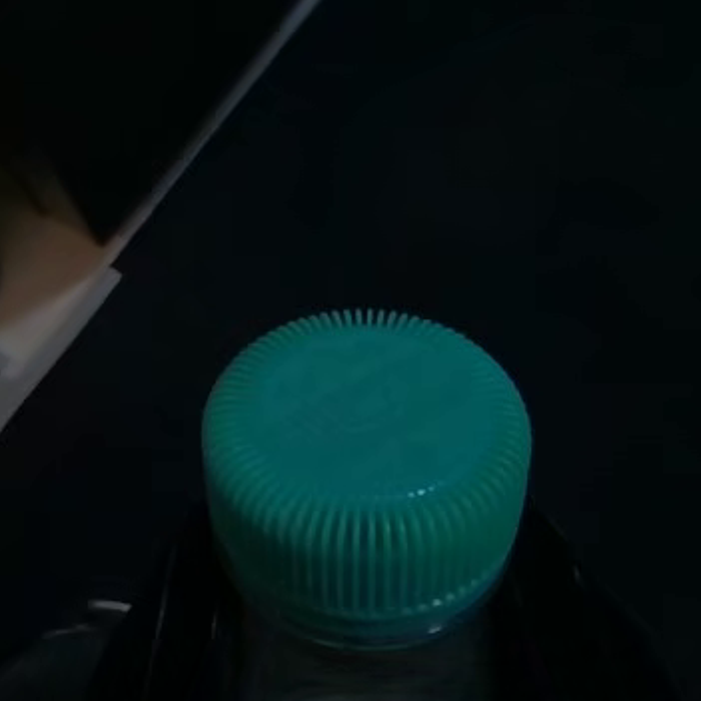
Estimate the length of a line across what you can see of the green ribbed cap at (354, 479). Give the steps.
Real span ≈ 2.8 cm
Endpoints: (206, 479), (526, 479)
Span in the image = 526 − 206 = 320 px
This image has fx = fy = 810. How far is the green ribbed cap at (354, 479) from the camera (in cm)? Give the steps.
Distance = focal length × real span ÷ span in the image = 810 × 2.8 ÷ 320 = 7.1 cm
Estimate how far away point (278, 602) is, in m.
0.071
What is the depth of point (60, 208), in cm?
56.1
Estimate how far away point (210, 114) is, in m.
0.641
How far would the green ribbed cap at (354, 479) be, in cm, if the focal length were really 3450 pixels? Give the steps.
Distance = focal length × real span ÷ span in the image = 3450 × 2.8 ÷ 320 = 30.2 cm
